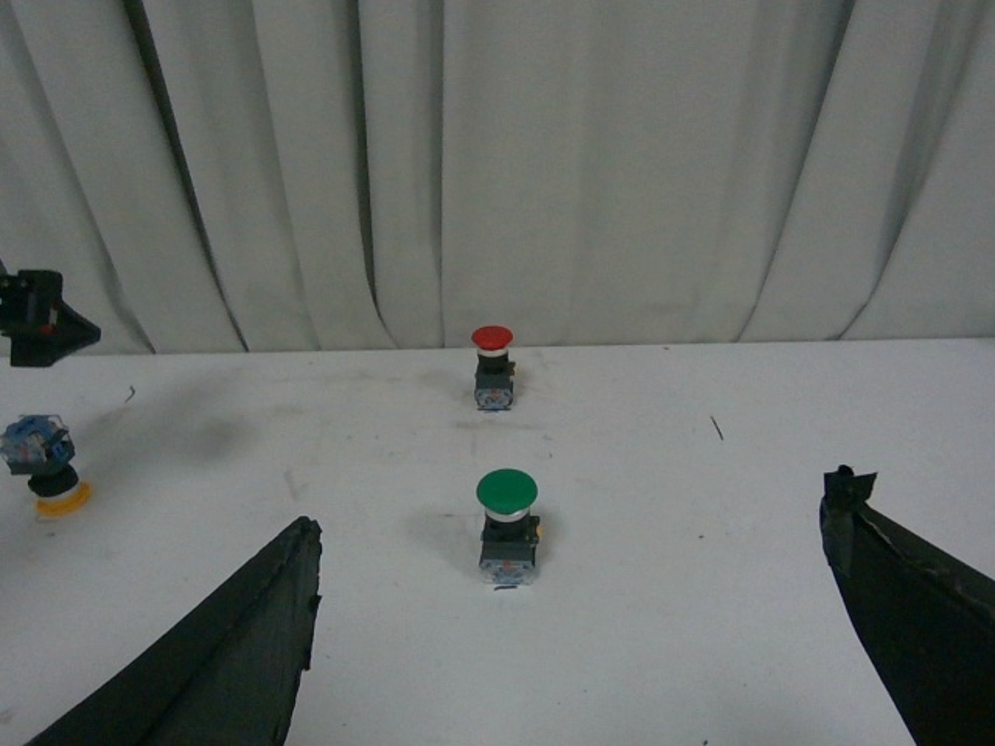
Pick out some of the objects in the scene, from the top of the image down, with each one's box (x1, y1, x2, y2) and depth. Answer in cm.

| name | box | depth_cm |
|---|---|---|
| gray curtain | [0, 0, 995, 353] | 57.5 |
| red push button | [471, 326, 513, 351] | 56.9 |
| green push button | [477, 469, 538, 514] | 38.3 |

